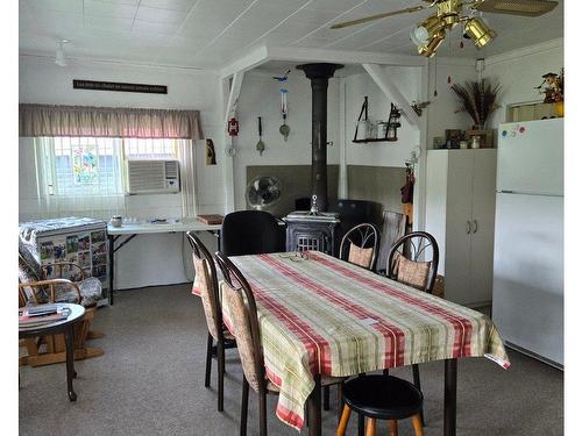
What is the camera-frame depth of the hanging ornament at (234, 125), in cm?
542.2
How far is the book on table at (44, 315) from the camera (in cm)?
293.8
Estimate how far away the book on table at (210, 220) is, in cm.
516.2
